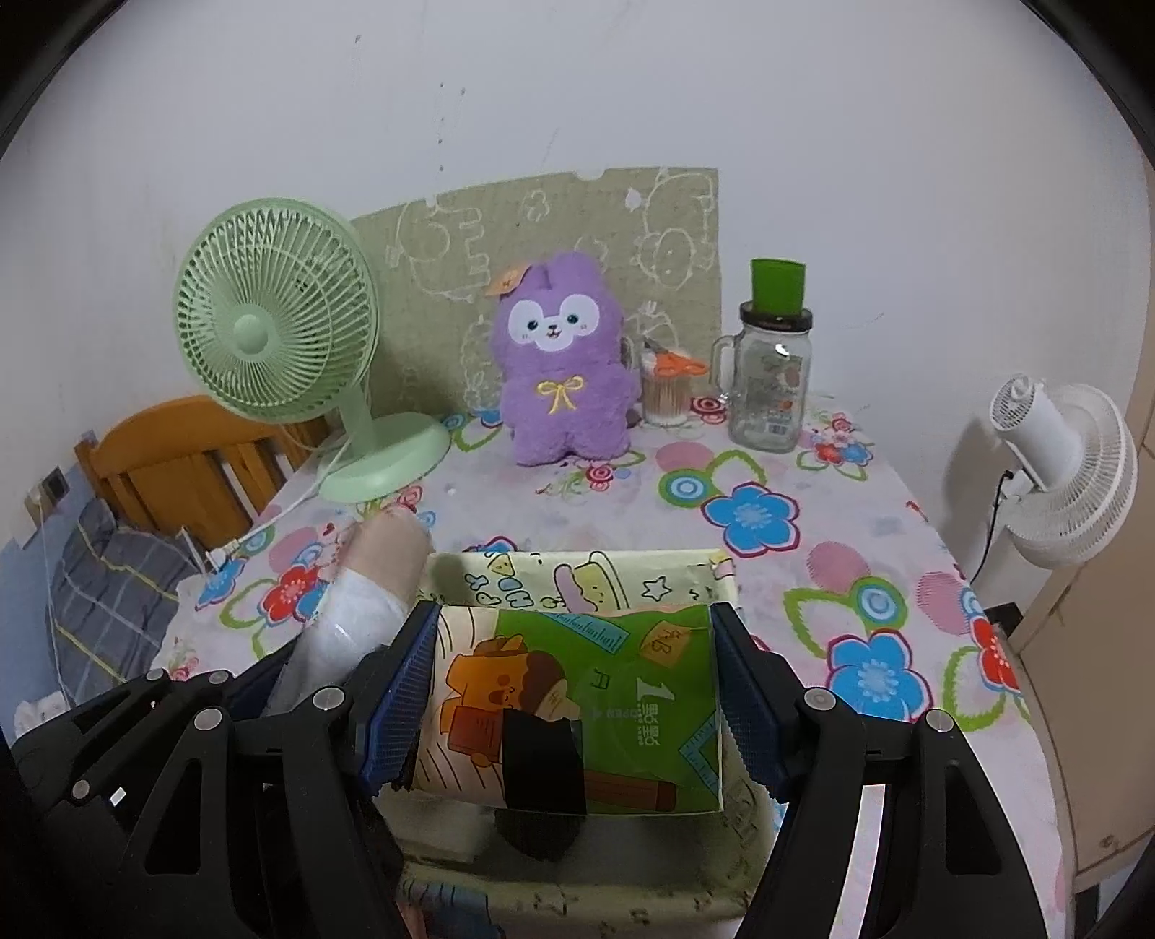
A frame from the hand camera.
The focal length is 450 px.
### compared to the purple plush toy, is the green fan closer to or farther from the camera?
[A] farther
[B] closer
[B] closer

### Is the purple plush toy narrow enough to fit between fingers with a 0.073 m opening?
[A] Yes
[B] No
[B] No

### For a robot that picked up the green fan, which way would it carry it to reach the purple plush toy, left or right in the frame?
[A] left
[B] right
[B] right

